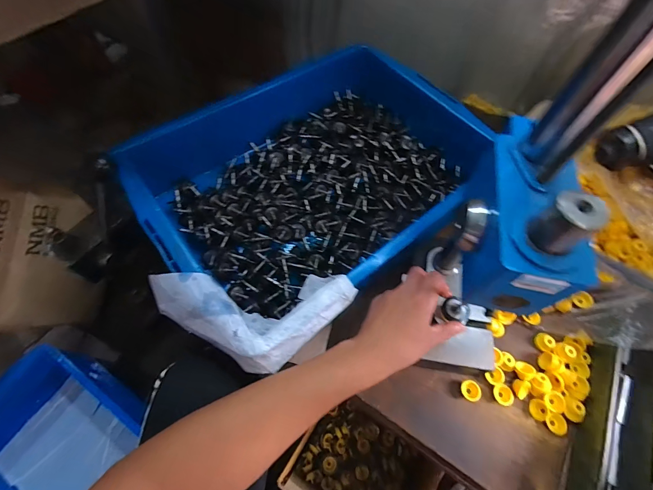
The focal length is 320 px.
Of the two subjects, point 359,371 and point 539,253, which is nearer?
point 539,253

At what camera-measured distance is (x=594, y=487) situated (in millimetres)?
356

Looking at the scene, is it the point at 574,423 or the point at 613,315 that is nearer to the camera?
the point at 574,423

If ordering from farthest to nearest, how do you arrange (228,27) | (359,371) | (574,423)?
(228,27) → (574,423) → (359,371)

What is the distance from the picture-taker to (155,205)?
0.406 metres

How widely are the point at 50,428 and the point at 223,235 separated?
1.920 ft

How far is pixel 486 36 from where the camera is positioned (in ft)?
1.925

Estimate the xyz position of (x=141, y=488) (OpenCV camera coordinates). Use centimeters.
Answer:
(-14.3, 18.9, 25.2)

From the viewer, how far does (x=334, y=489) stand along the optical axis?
61.2cm

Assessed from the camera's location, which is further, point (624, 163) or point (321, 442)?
point (321, 442)

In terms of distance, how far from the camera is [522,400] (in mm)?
432

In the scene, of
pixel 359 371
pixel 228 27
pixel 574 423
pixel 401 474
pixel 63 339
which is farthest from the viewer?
pixel 63 339

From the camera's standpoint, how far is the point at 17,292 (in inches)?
26.09

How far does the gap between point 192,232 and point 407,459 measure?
616 millimetres

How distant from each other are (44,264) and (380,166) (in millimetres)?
726

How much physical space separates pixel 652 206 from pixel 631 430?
302 mm

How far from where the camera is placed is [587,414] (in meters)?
0.414

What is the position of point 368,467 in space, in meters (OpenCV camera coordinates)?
(0.083, 0.433, 0.632)

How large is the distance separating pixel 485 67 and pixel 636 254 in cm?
41.1

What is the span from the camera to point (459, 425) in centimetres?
42.9

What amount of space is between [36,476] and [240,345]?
2.131 ft

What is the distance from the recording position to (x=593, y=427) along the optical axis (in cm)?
39.8

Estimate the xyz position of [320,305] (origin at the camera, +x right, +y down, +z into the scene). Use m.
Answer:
(-0.007, 0.067, 0.357)
